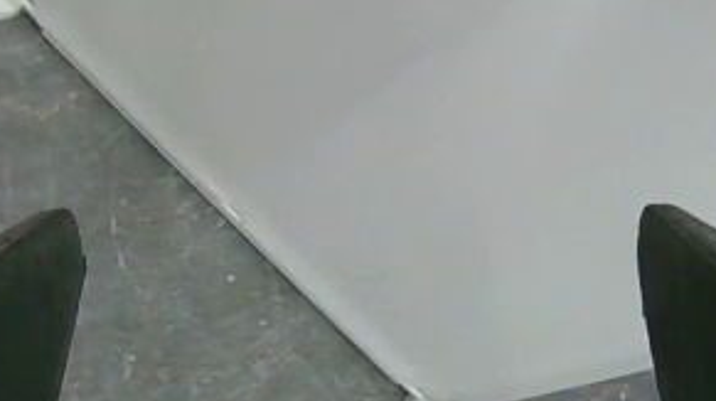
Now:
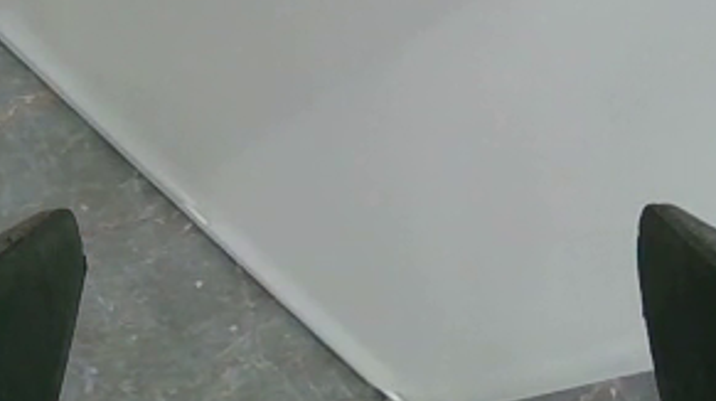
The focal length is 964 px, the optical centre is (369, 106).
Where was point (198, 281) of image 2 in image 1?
[230, 276]
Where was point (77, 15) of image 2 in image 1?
[125, 15]
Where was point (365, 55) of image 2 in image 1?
[407, 55]
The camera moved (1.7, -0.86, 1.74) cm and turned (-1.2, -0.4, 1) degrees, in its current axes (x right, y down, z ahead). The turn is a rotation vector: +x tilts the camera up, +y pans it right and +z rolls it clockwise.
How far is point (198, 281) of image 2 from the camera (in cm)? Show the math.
Match in image 1: (230, 276)
Lens distortion: small
Corrected for the turn = (230, 276) rotated by (1.2, 0.4, -1) degrees = (240, 257)
Disparity in x = 240 - 198 = 42 px
Pixels from centre = 240 - 369 = -129 px
Depth = (focal length · move right - pixels from centre · move ahead) / disparity = (964 · 1.7 - (-129) · 1.74) / 42 = (1638.8 - (-224.46)) / 42 = 1863.26 / 42 = 44.4 cm
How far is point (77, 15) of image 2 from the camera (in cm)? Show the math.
Match in image 1: (125, 15)
Lens distortion: small
Corrected for the turn = (125, 15) rotated by (1.2, 0.4, -1) degrees = (130, -1)
Disparity in x = 130 - 77 = 53 px
Pixels from centre = 130 - 369 = -239 px
Depth = (focal length · move right - pixels from centre · move ahead) / disparity = (964 · 1.7 - (-239) · 1.74) / 53 = (1638.8 - (-415.86)) / 53 = 2054.66 / 53 = 38.8 cm
